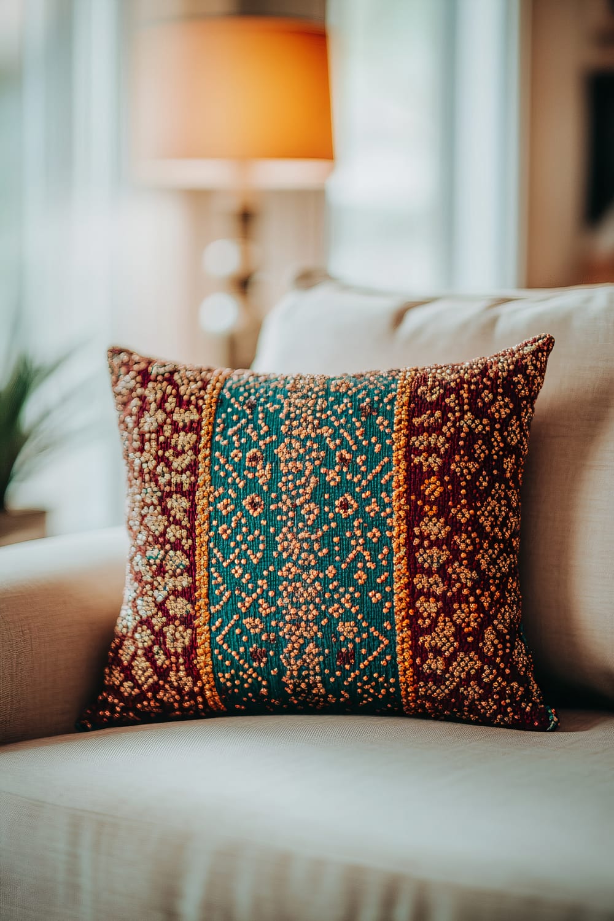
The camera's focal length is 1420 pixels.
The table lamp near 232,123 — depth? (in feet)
about 7.8 ft

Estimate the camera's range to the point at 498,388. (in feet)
about 5.0 ft

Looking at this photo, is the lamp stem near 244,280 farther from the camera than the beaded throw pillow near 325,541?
yes

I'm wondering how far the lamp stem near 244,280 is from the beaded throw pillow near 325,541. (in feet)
about 4.4 ft

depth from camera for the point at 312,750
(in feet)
about 4.7 ft

